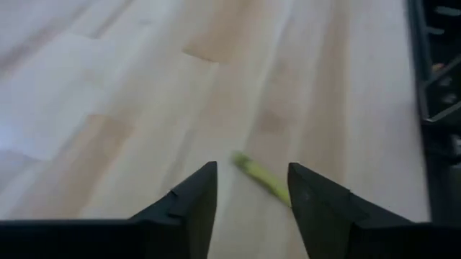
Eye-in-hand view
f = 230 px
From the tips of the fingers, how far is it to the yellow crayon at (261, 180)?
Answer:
65 mm
